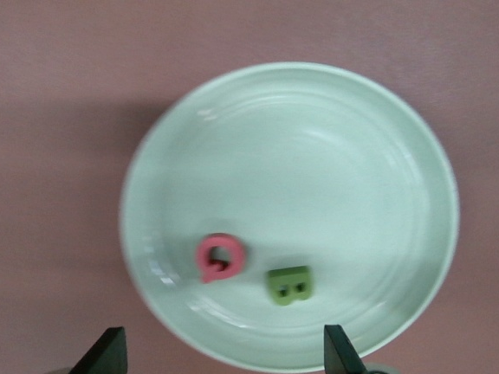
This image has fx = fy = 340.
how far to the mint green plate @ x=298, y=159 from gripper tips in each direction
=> 4.3 centimeters to the right, 8.5 centimeters up, 5.3 centimeters forward
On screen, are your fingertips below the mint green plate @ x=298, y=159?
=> yes
